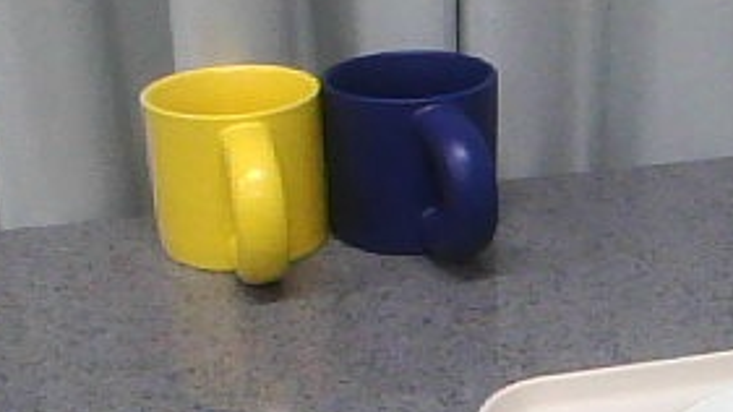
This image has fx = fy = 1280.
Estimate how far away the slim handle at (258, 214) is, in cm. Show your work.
True span ≈ 7.5 cm
Opposite edges: (248, 122), (266, 283)
Apparent span = sqrt((266 - 248)^2 + (283 - 122)^2) = 162 px
Depth = focal length * true span / apparent span = 1280 * 7.5 / 162 = 59.3 cm
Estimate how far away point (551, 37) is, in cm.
70.2
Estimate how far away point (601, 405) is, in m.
0.496
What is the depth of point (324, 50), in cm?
70.7
